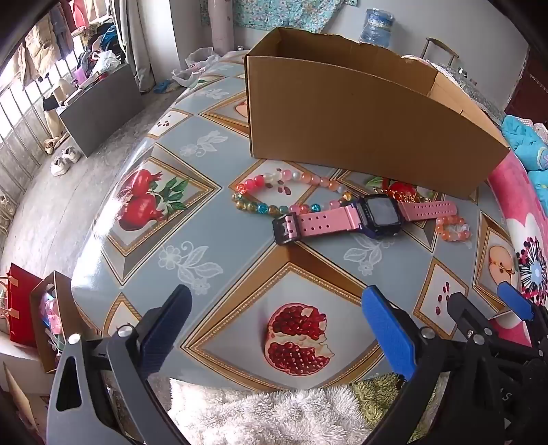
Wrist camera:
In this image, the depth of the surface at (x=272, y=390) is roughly 0.13 m.
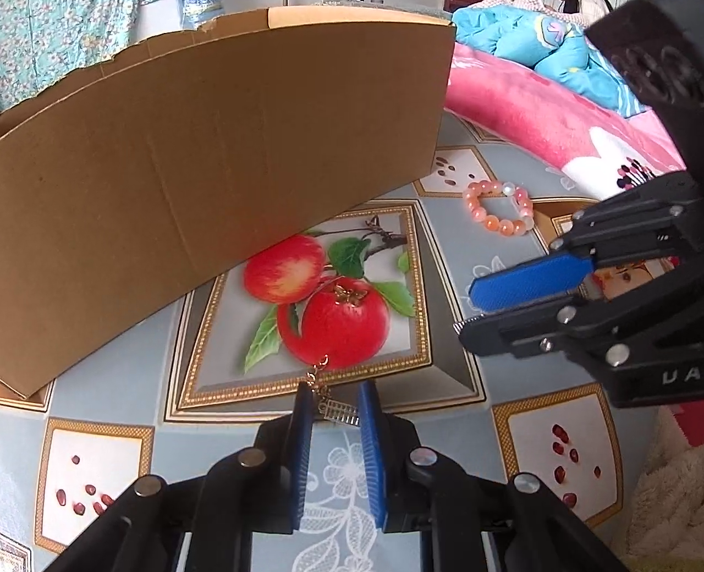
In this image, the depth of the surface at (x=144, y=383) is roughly 0.12 m.
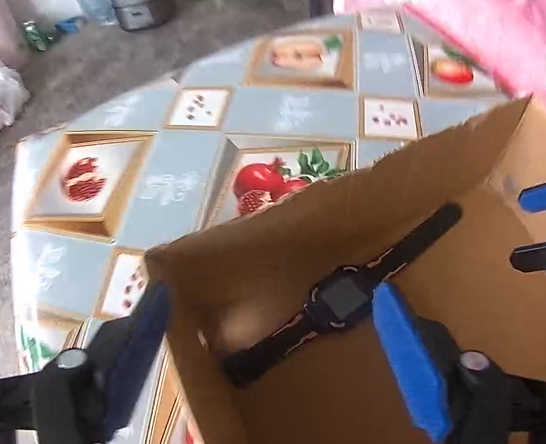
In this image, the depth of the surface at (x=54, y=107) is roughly 1.13 m.
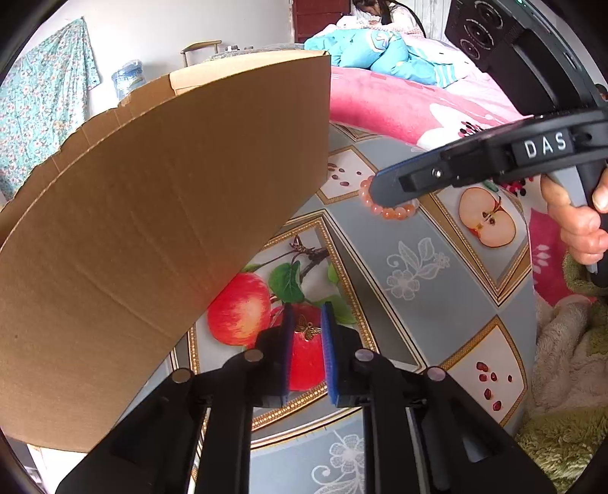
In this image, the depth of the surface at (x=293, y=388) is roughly 0.10 m.
